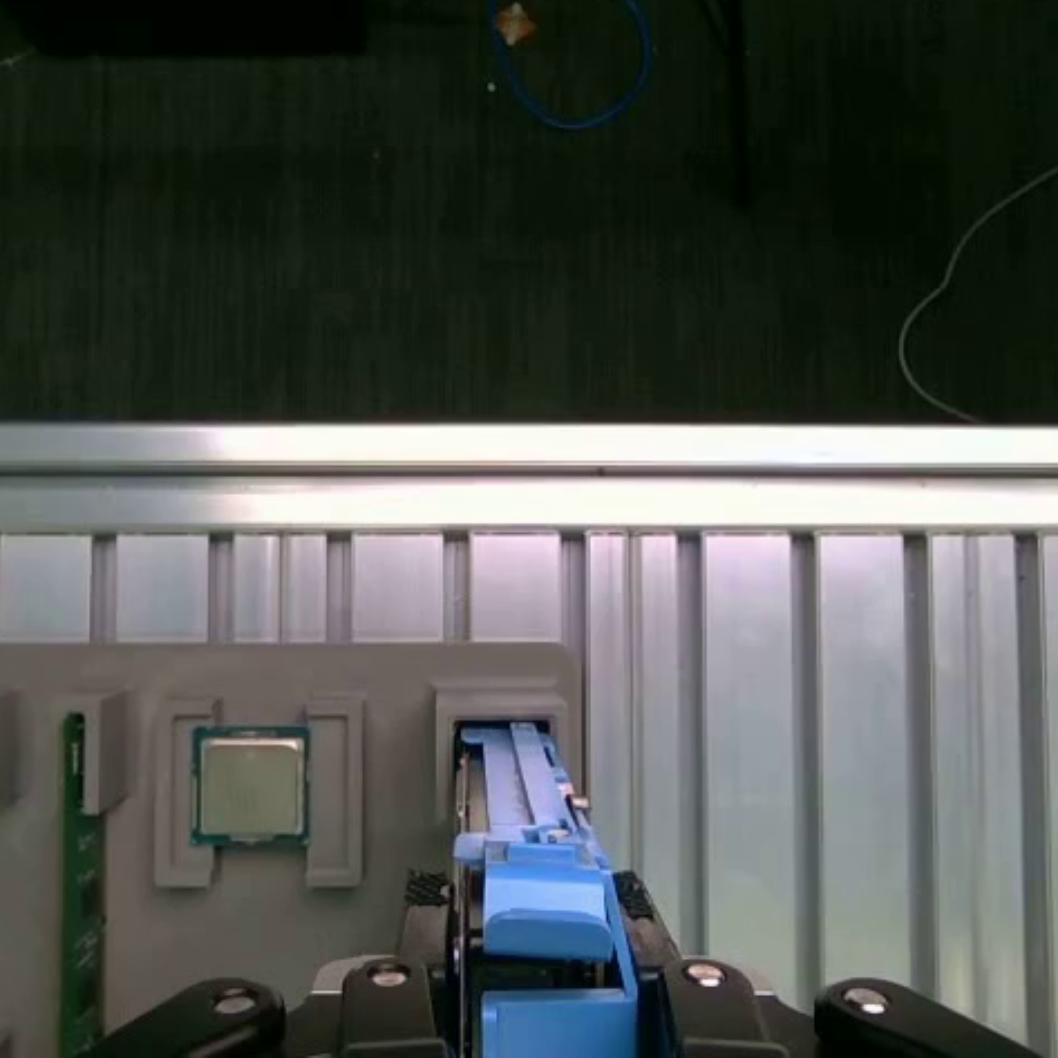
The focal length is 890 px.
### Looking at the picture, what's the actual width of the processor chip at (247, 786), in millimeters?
36 mm

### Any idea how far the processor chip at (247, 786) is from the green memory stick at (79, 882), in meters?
0.057 m

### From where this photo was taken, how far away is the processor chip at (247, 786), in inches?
10.8 in

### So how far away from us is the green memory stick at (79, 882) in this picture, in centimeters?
26.7 cm

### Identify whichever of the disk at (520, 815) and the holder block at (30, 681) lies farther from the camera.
the holder block

